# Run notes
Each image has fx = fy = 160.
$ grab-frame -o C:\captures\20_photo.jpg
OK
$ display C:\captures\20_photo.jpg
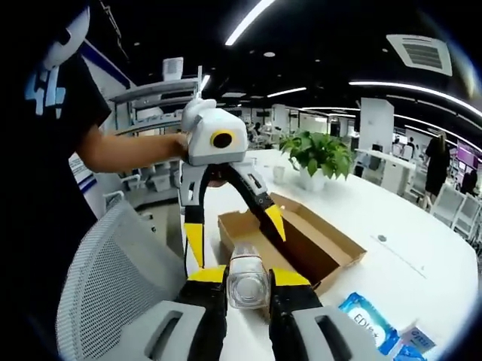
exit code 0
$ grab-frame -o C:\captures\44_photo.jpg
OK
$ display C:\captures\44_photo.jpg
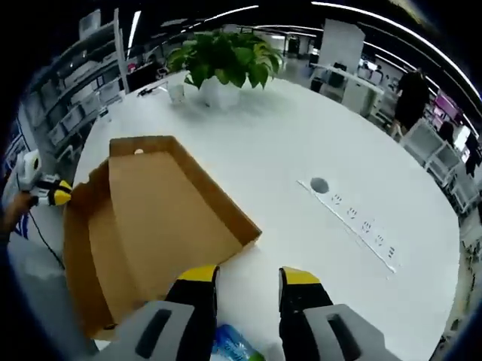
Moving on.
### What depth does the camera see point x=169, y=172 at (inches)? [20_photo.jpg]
I'd estimate 101.2 inches.

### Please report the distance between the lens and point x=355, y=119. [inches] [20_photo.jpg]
It's roughly 177.9 inches from the lens.

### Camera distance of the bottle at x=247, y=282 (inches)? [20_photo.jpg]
The bottle at x=247, y=282 sits about 3.3 inches away.

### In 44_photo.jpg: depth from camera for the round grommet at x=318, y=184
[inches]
11.9 inches from the camera.

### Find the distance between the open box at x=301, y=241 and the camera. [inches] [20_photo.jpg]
About 13.6 inches from the camera.

